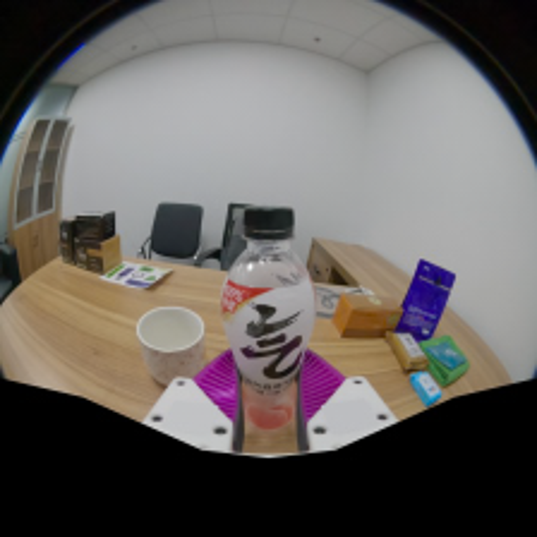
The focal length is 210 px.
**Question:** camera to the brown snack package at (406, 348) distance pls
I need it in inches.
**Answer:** The z-distance from the camera to the brown snack package at (406, 348) is 13.2 inches.

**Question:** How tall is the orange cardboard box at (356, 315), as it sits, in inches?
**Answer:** The orange cardboard box at (356, 315) stands 3.0 inches high.

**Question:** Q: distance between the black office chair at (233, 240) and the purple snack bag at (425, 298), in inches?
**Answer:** Measured point to point, the black office chair at (233, 240) and the purple snack bag at (425, 298) are 39.5 inches apart.

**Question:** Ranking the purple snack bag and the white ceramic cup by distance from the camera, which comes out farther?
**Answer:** For the purple snack bag versus the white ceramic cup, the deeper object is the purple snack bag.

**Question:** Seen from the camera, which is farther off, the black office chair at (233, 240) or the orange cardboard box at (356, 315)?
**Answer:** Measured from the camera, the farther of the black office chair at (233, 240) and the orange cardboard box at (356, 315) is the black office chair.

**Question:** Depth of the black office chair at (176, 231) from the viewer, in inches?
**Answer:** In camera coordinates, the black office chair at (176, 231) has a depth of 53.9 inches.

